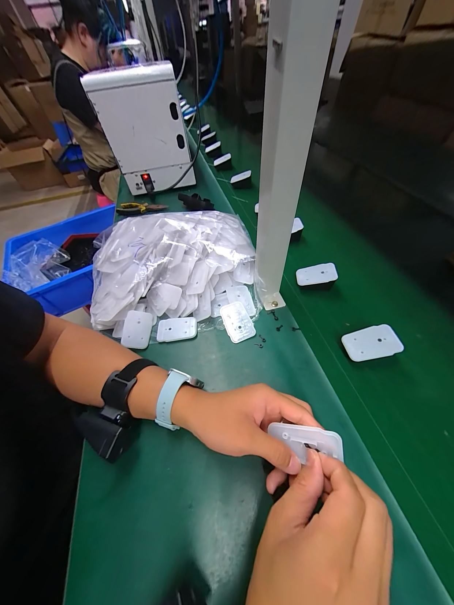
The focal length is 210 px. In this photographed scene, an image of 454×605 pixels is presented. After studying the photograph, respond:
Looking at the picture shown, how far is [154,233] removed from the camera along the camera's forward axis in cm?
39.2

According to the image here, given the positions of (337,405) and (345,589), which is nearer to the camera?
(345,589)

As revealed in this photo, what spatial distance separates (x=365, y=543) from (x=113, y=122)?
84.5 centimetres

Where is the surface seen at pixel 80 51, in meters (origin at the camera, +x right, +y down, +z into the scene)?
(-0.684, -1.177, 0.956)

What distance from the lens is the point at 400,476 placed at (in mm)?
236

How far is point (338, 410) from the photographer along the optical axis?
0.894 ft

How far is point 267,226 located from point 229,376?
36.5cm

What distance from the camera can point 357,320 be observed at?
361 mm

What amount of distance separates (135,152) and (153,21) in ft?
6.389

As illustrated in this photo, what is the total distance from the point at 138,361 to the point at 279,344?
0.699 ft

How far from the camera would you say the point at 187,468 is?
25.1 centimetres

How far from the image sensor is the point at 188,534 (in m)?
0.216

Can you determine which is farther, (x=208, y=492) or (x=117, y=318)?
(x=117, y=318)

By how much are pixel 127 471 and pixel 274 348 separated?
0.831ft

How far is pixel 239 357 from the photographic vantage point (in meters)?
0.329

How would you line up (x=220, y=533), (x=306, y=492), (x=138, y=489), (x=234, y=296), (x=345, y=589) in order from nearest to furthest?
1. (x=345, y=589)
2. (x=306, y=492)
3. (x=220, y=533)
4. (x=138, y=489)
5. (x=234, y=296)

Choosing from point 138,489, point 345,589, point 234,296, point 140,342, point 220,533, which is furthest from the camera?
point 234,296

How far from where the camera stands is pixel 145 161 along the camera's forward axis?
0.619 meters

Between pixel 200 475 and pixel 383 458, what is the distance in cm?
22.2

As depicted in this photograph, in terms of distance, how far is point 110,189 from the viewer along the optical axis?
124.7 cm

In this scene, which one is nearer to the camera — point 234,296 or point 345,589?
point 345,589

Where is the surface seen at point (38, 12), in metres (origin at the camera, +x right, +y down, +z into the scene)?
(-0.849, -1.306, 0.919)

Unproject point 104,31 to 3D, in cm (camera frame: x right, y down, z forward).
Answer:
(-50.3, -111.5, 84.0)
